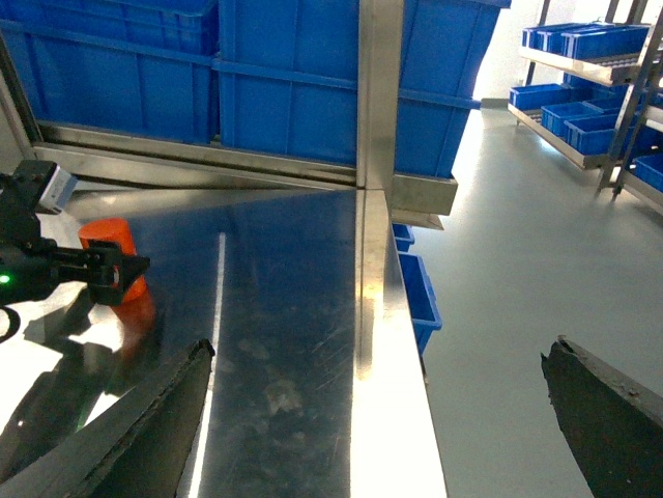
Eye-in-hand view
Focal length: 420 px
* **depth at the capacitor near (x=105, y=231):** 42.4cm
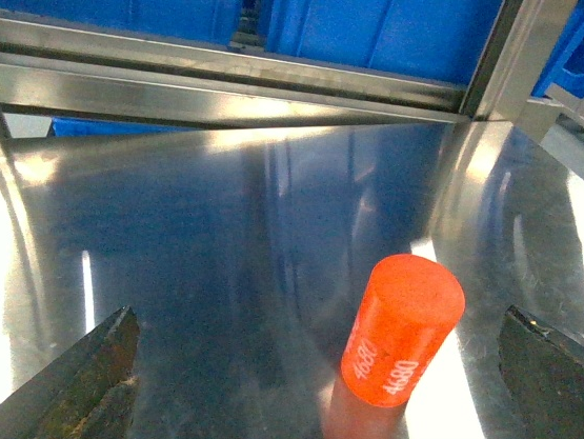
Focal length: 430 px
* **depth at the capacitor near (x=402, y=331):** 20.3cm
